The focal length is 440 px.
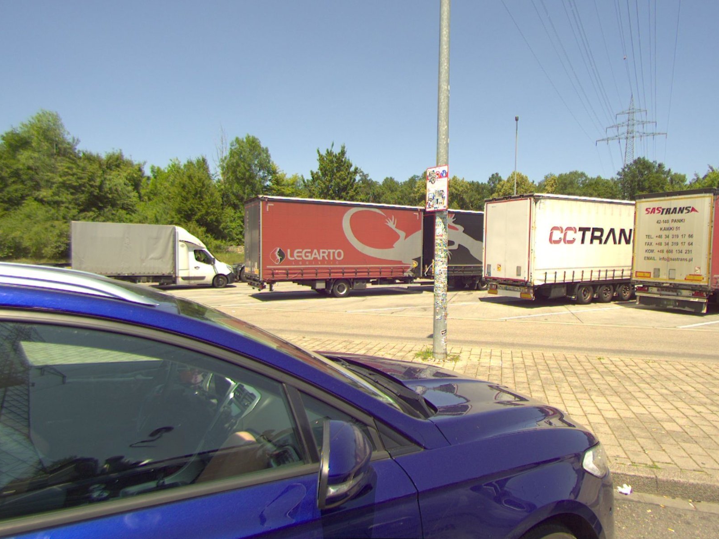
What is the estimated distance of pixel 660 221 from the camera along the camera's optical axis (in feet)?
48.9

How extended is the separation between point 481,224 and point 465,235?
15.3 feet

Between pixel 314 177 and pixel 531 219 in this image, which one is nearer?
pixel 531 219

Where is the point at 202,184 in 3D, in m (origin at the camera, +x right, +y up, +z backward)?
(-12.99, 6.80, -37.60)

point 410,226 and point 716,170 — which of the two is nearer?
point 410,226

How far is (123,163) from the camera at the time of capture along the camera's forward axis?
46.5 m

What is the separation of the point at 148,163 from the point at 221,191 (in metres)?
7.42

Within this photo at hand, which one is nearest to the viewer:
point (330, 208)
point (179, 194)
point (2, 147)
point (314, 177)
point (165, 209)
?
point (330, 208)

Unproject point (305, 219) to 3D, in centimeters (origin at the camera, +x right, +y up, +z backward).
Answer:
(-221, 197, -1834)

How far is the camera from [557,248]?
16194mm

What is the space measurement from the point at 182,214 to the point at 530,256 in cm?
3053

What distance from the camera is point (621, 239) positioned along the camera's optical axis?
59.1 feet

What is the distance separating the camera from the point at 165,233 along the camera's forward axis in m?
22.5

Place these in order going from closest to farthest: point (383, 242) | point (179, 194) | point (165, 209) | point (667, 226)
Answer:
point (667, 226)
point (383, 242)
point (179, 194)
point (165, 209)

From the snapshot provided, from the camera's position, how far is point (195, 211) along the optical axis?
37.2 meters

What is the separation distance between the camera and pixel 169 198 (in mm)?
39631

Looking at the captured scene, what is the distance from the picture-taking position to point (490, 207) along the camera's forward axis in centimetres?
1723

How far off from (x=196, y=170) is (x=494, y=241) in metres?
34.9

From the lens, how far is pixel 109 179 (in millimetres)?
40322

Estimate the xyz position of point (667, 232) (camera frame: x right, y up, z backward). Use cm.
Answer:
(1062, 121, -1474)

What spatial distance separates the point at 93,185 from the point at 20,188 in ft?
41.2

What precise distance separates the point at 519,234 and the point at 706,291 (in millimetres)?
7601
